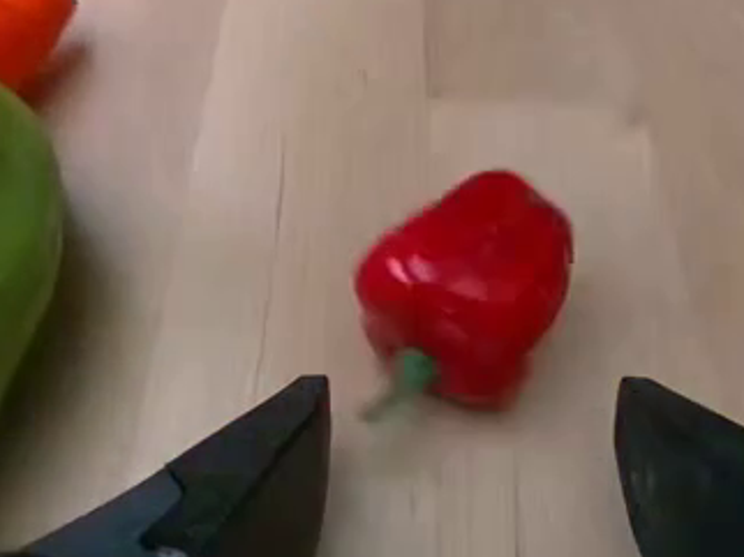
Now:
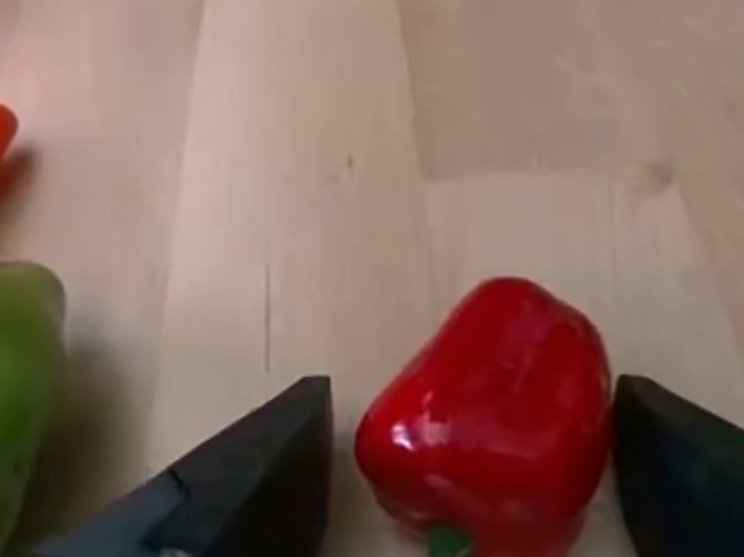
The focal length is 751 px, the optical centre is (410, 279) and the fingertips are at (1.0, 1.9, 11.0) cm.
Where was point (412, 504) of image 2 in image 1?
[394, 325]
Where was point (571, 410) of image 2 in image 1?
[535, 274]
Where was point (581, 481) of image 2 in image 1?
[532, 331]
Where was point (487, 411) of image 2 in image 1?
[467, 263]
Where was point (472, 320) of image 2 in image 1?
[466, 194]
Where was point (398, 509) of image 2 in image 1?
[382, 331]
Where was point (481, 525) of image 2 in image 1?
[448, 351]
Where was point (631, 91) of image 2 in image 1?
[619, 49]
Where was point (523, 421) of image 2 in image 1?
[495, 276]
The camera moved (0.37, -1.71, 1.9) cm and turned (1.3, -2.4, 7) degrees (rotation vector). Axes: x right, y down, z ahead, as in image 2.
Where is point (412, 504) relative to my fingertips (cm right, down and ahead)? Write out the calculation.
Same point in image 1: (394, 325)
Lens distortion: small
Without the rotation = (394, 325) rotated by (-1.3, 2.4, -7) degrees = (432, 342)
Disparity in y = 342 - 504 = -162 px
Pixels from centre = 342 - 279 = 63 px
Depth = (focal length × move down - pixels from centre × move ahead) / disparity = (751 × (-1.71) - 63 × 1.9) / (-162) = (-1284.21 - 119.7) / (-162) = -1403.91 / (-162) = 8.7 cm
Right of the camera = (x - centre x) × depth / focal length = (412 - 410) × 8.7 / 751 = 0.0 cm
Down from the camera = (y - centre y) × depth / focal length = (504 - 279) × 8.7 / 751 = 2.6 cm
From the fingertips = (right, down, depth) - fingertips = (0.0, 2.6, 8.7) - (1.0, 1.9, 11.0) = (-1.0, 0.7, -2.3) cm
Between the fingers? yes
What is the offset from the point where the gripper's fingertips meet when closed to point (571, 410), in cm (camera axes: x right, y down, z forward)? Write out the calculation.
Same point in image 1: (535, 274)
Lens distortion: small
Without the rotation = (535, 274) rotated by (-1.3, 2.4, -7) degrees = (567, 274)
Disparity in y = 274 - 410 = -136 px
Pixels from centre = 274 - 279 = -5 px
Depth = (focal length × move down - pixels from centre × move ahead) / disparity = (751 × (-1.71) - (-5) × 1.9) / (-136) = (-1284.21 - (-9.5)) / (-136) = -1274.71 / (-136) = 9.4 cm
Right of the camera = (x - centre x) × depth / focal length = (571 - 410) × 9.4 / 751 = 2.0 cm
Down from the camera = (y - centre y) × depth / focal length = (410 - 279) × 9.4 / 751 = 1.6 cm
From the fingertips = (right, down, depth) - fingertips = (2.0, 1.6, 9.4) - (1.0, 1.9, 11.0) = (1.0, -0.3, -1.6) cm
Between the fingers? yes
